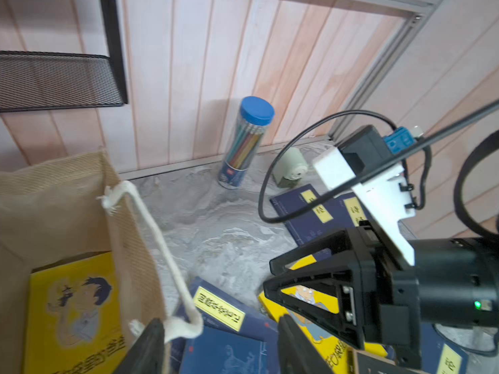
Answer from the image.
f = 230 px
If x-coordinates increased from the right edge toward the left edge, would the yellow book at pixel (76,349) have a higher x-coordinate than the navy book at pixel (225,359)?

Yes.

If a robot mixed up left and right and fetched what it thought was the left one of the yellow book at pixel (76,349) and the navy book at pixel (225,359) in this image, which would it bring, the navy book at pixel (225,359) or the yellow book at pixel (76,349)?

The navy book.

